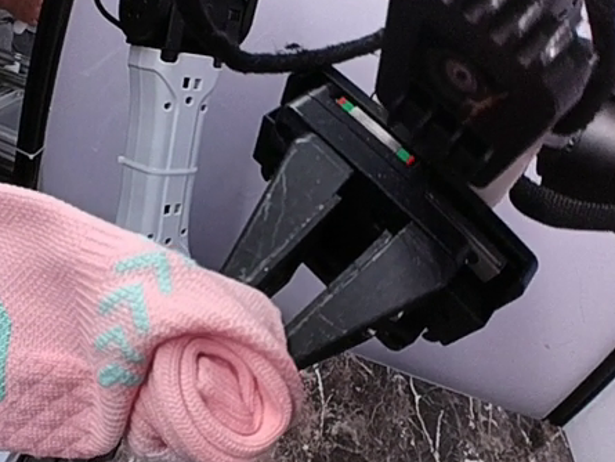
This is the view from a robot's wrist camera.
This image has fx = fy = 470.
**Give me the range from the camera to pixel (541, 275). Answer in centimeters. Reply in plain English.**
Pixel (541, 275) appears at a camera distance of 65.4 cm.

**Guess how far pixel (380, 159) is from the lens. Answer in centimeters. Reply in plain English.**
From the viewpoint of this photo, pixel (380, 159) is 13.6 cm away.

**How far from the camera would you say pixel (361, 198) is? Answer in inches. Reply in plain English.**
Pixel (361, 198) has a depth from the camera of 5.5 in.

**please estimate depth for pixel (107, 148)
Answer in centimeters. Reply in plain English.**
The depth of pixel (107, 148) is 59.7 cm.

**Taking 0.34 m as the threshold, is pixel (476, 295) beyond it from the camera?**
No.

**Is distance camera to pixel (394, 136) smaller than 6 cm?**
No.

